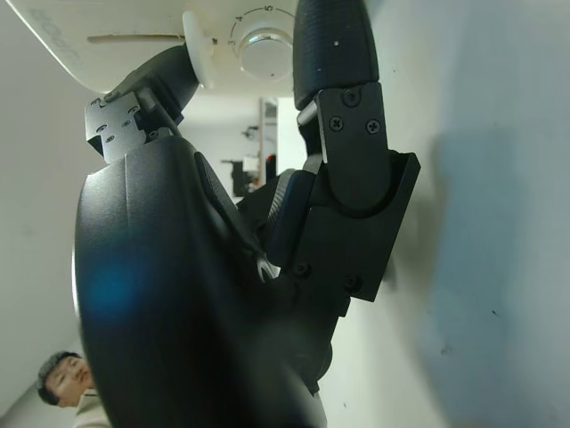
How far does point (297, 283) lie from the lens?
0.248 ft

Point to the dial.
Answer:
[264,49]

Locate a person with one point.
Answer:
(62, 378)

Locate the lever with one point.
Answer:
(199, 49)
